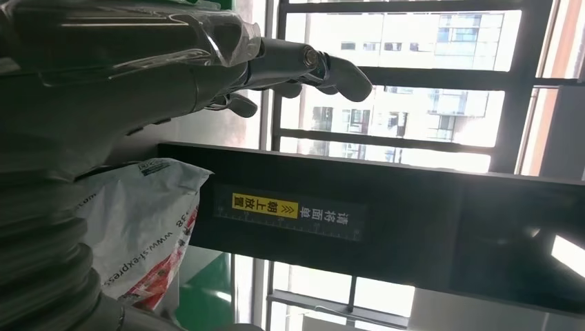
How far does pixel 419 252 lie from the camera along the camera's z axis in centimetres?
34.4

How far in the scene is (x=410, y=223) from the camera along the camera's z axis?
341 mm

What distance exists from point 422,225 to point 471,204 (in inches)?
2.22

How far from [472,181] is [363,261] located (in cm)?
15.2

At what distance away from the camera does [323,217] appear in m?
0.361

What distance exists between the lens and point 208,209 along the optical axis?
1.296ft

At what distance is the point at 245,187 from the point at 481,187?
270mm

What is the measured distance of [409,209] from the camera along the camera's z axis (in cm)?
33.9

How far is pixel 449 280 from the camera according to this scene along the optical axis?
13.43 inches

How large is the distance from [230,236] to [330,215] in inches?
5.34

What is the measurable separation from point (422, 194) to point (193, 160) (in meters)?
0.285

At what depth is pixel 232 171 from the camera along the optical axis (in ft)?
1.252

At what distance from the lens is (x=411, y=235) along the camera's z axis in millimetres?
342

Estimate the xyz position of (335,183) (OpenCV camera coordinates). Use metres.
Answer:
(0.051, 0.019, 0.354)

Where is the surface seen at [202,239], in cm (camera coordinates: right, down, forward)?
(-12.2, 9.7, 40.3)

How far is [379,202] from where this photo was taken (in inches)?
13.58

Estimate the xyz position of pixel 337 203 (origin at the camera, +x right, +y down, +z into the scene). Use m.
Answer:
(0.054, 0.042, 0.356)

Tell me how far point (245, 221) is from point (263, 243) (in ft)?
0.120
